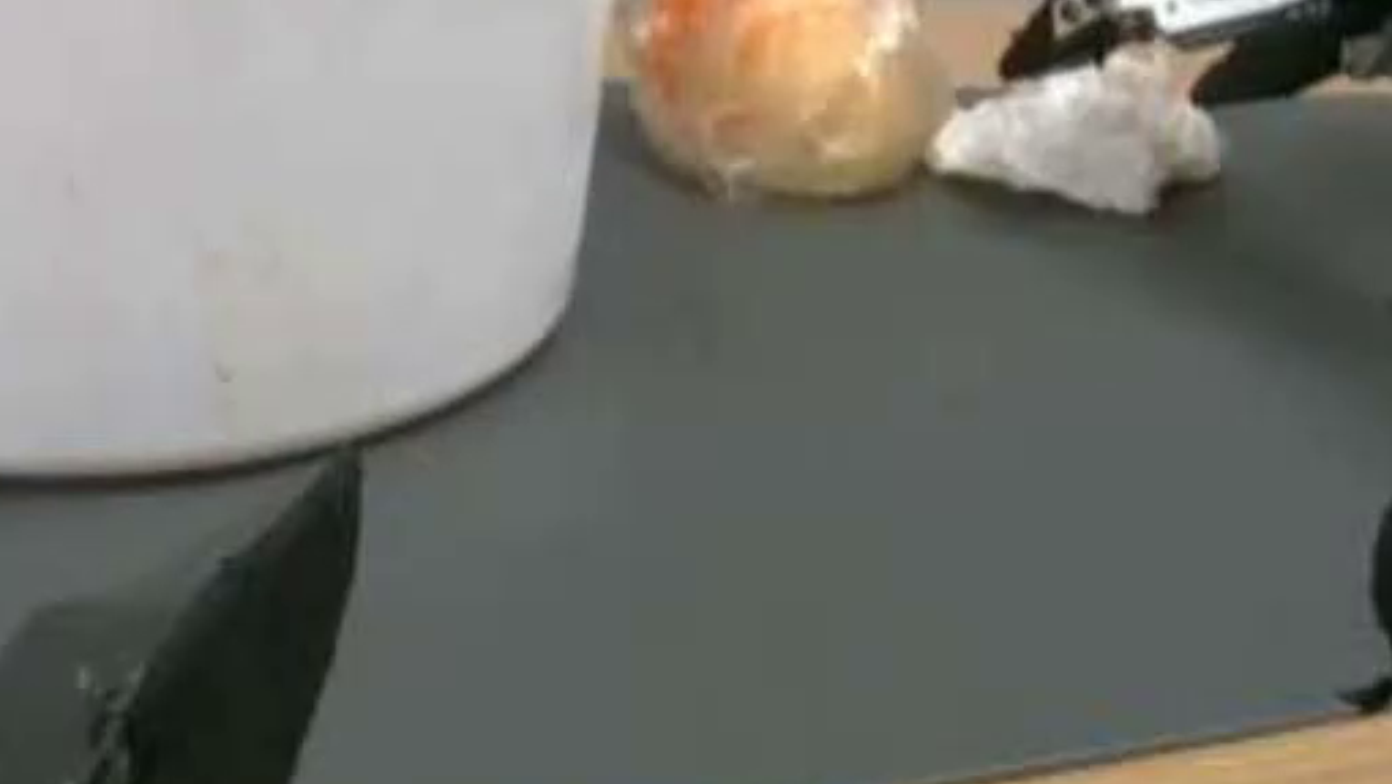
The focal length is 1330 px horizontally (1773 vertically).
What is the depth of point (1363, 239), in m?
0.430
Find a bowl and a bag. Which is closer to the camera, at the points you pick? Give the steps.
Bowl: pixel (53, 72), depth ≈ 19.3 cm
Bag: pixel (790, 58), depth ≈ 39.2 cm
Comparison: 19.3 < 39.2
Closer to the camera: bowl
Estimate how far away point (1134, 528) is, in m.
0.254
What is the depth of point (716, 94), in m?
0.396
